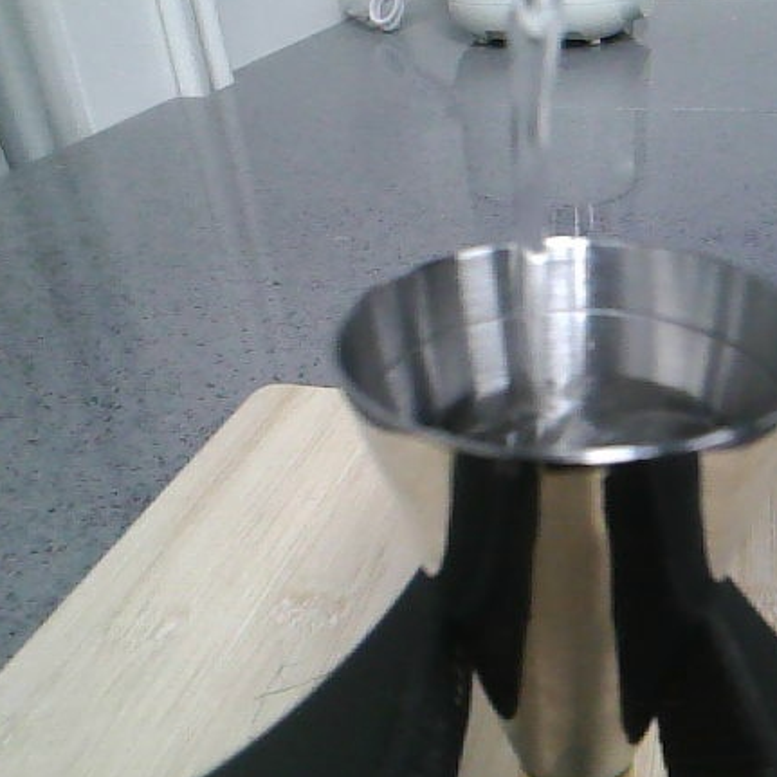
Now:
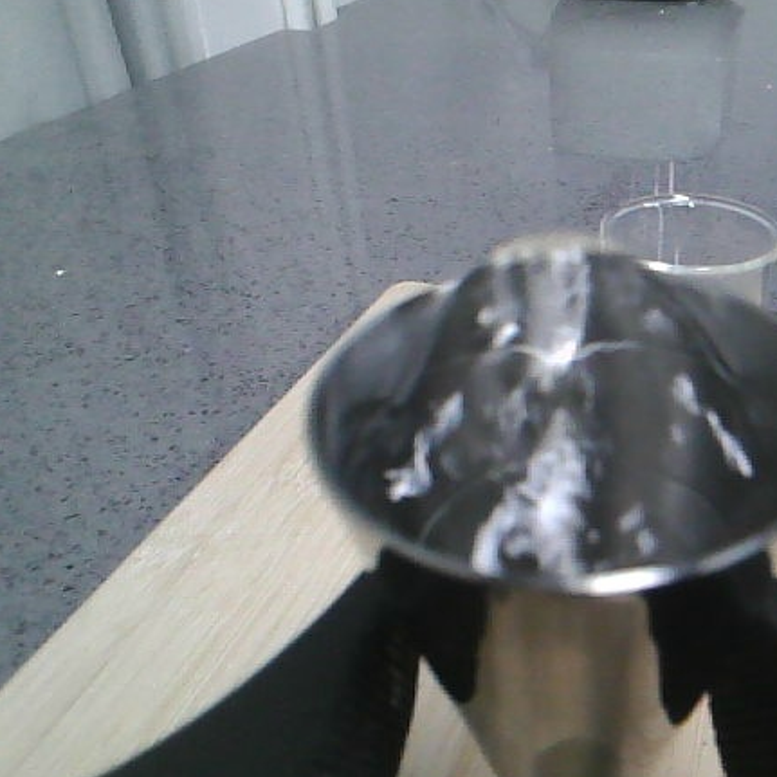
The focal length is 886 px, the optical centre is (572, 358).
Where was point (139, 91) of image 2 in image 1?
[20, 174]
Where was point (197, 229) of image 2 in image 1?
[67, 331]
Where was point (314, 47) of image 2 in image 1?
[211, 115]
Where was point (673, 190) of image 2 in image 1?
hidden
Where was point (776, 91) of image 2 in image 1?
[675, 139]
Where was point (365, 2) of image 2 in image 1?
[263, 63]
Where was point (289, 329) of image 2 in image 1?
[155, 441]
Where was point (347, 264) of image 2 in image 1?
[224, 360]
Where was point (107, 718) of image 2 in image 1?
out of view
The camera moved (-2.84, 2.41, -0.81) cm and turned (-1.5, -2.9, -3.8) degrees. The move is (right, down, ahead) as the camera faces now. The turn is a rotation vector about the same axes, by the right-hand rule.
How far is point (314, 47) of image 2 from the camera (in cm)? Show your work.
In image 1: (211, 115)
Lens distortion: small
Without the rotation = (211, 115) rotated by (1.5, 2.9, 3.8) degrees = (277, 73)
Disparity in x = 277 − 314 = -37 px
Pixels from centre = 277 − 572 = -295 px
Depth = (focal length × move right − pixels from centre × move ahead) ÷ disparity = (886 × (-2.84) − (-295) × (-0.81)) ÷ (-37) = (-2516.24 − 238.95) ÷ (-37) = -2755.19 ÷ (-37) = 74.5 cm
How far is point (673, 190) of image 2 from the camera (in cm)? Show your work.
In image 1: hidden, so can't triangulate
Depth ≈ 47.8 cm
